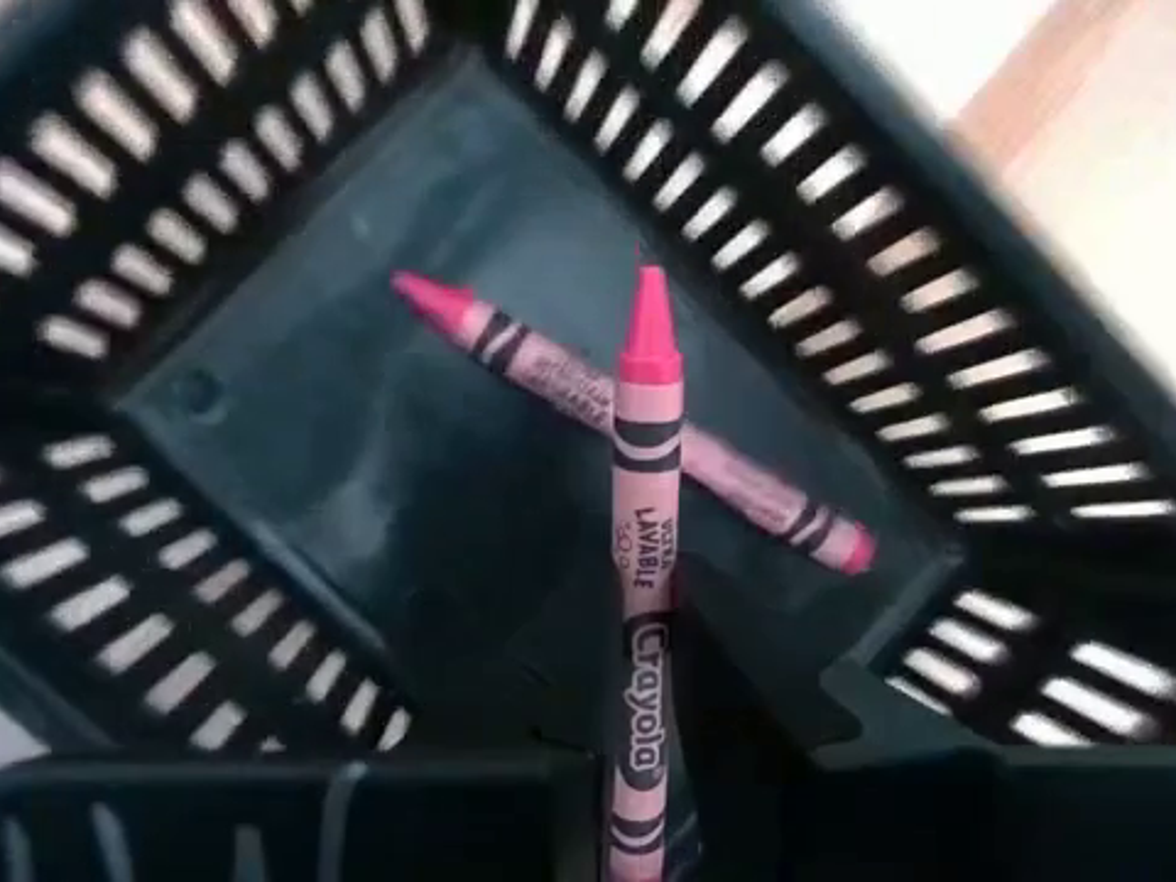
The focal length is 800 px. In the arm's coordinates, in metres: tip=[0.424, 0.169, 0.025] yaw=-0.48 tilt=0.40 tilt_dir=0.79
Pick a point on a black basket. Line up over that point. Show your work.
Black basket: at (229, 525)
Going straight down, the gripper lands at: (615, 557)
Error right in the picture: about -0.063 m
Error up in the picture: about 0.006 m
Picture right, in the arm's axes = (cos(yaw), sin(yaw)) = (cos(-0.48), sin(-0.48)) = (0.887, -0.462)
Picture up, in the arm's axes = (-sin(yaw), cos(yaw)) = (0.462, 0.887)
Move = error right * picture right + error up * picture up = -0.063 * (0.887, -0.462) + 0.006 * (0.462, 0.887) = (-0.053, 0.034) m
Goal = tip + move = (0.424, 0.169) + (-0.053, 0.034) = (0.371, 0.203) m
Distance to move = sqrt((-0.053)^2 + 0.034^2) = 0.063 m
Lined up before the move (within 0.02 m)? 0.063 >= 0.02, so no
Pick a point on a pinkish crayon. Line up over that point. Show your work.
Pinkish crayon: at (527, 358)
Going straight down, the gripper lands at: (615, 557)
Error right in the picture: about -0.015 m
Error up in the picture: about 0.033 m
Picture right, in the arm's axes = (cos(yaw), sin(yaw)) = (cos(-0.48), sin(-0.48)) = (0.887, -0.462)
Picture up, in the arm's axes = (-sin(yaw), cos(yaw)) = (0.462, 0.887)
Move = error right * picture right + error up * picture up = -0.015 * (0.887, -0.462) + 0.033 * (0.462, 0.887) = (0.002, 0.036) m
Goal = tip + move = (0.424, 0.169) + (0.002, 0.036) = (0.426, 0.205) m
Distance to move = sqrt(0.002^2 + 0.036^2) = 0.036 m
Lined up before the move (within 0.02 m)? 0.036 >= 0.02, so no
